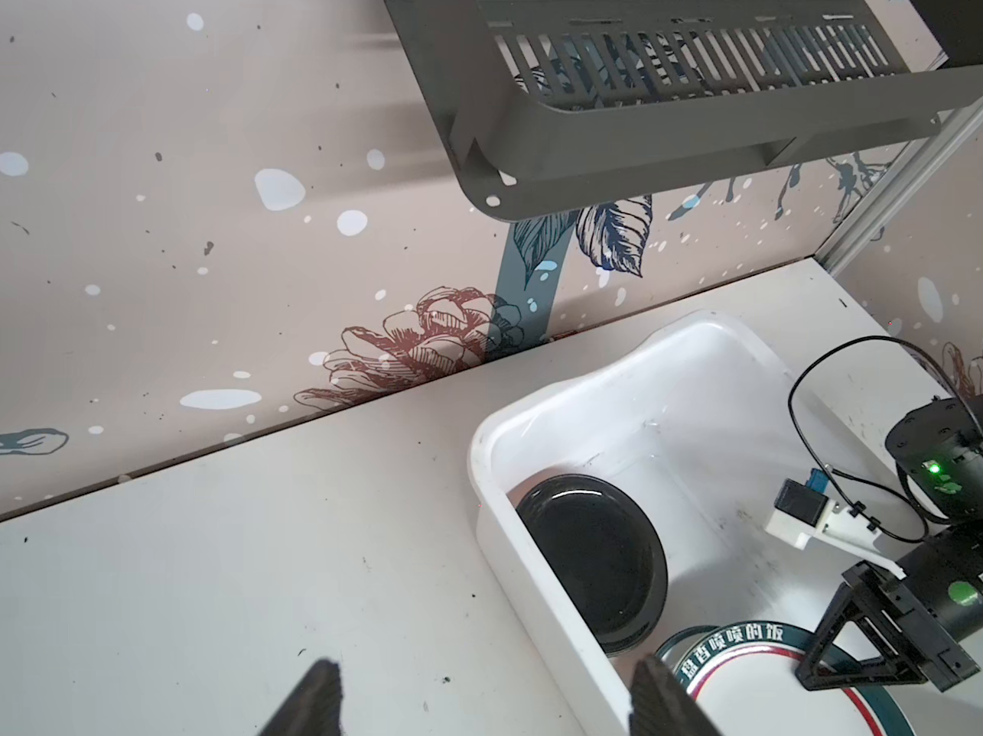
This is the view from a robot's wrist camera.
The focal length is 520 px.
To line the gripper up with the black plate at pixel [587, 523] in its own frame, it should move 0.102 metres right and 0.243 metres down.
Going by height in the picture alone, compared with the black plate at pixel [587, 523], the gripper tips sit lower.
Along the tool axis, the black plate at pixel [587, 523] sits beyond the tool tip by 0.320 metres.
